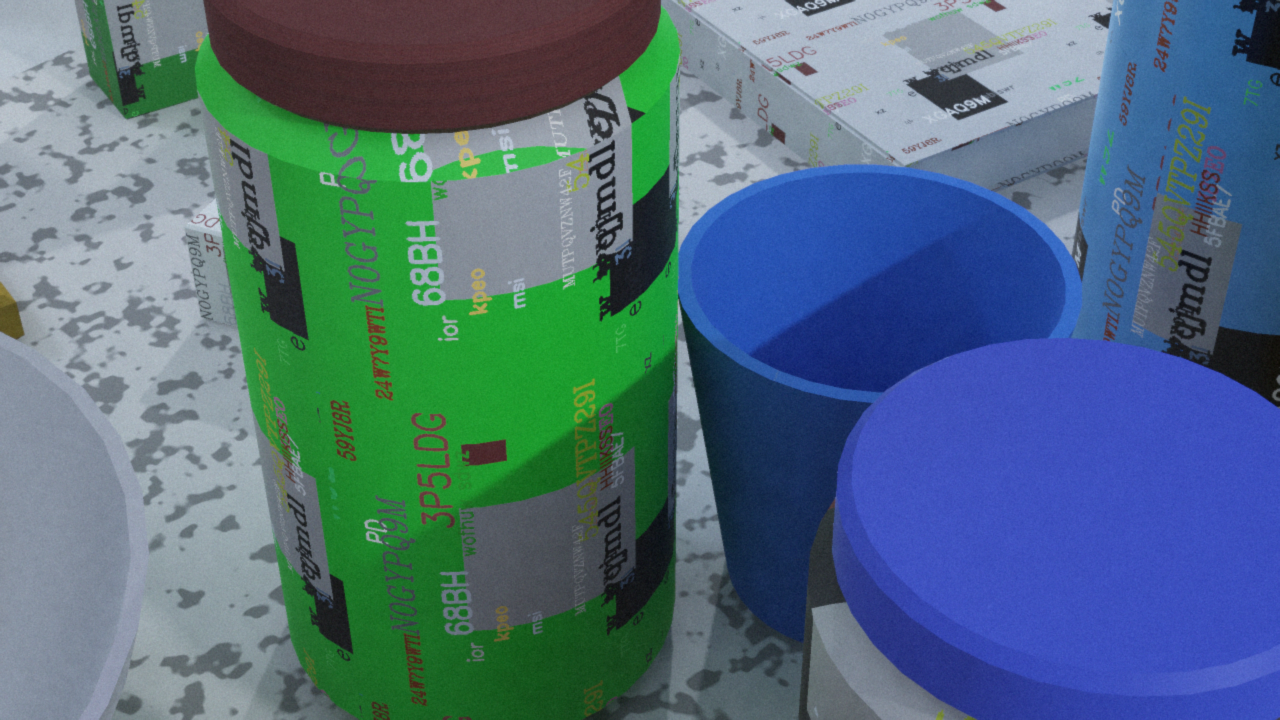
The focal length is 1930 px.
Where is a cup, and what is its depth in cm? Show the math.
Pixel: (843, 320)
Edge pixels: (711, 476), (968, 182)
Size in the image = √((968 - 711)² + (476 - 182)²) = 390 px
Physical size ≈ 7.8 cm
Depth = focal length · physical size / size in the image = 1930 · 7.8 / 390 = 38.6 cm
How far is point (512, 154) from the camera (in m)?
0.287
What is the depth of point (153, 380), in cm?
45.9
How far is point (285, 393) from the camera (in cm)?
32.4
